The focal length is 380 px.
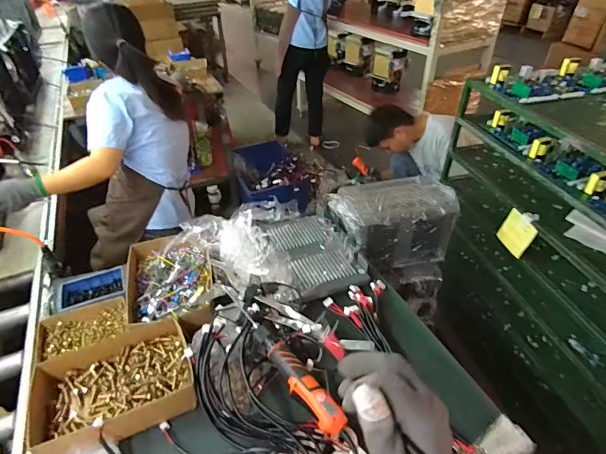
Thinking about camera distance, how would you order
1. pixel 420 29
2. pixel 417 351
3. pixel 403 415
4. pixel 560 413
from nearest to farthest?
pixel 403 415, pixel 417 351, pixel 560 413, pixel 420 29

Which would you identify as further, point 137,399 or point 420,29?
point 420,29

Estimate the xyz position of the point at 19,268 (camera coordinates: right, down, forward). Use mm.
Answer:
(-794, 118, 1066)

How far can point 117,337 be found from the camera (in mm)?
790

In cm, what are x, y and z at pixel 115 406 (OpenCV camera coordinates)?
(-34.0, 32.5, 69.1)

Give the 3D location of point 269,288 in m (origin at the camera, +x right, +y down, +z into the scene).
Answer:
(-0.075, 0.136, 0.840)

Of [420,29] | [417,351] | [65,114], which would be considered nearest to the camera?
[417,351]

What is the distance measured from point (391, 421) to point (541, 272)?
37.23 inches

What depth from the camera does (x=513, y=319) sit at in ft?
3.970

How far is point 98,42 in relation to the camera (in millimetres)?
1199

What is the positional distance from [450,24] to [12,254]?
2.112m

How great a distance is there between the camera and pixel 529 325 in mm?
1156

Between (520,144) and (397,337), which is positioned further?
(520,144)

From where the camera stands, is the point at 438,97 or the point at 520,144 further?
the point at 438,97

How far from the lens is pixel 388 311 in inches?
34.66

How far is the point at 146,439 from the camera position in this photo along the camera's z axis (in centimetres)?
66.4

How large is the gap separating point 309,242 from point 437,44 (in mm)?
1558

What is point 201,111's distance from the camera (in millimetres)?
2661

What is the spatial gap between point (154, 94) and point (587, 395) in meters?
1.524

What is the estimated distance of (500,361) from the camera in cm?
132.9

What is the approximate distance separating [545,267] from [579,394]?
1.155ft

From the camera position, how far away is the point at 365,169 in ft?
7.040

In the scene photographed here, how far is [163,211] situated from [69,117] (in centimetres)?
95.9
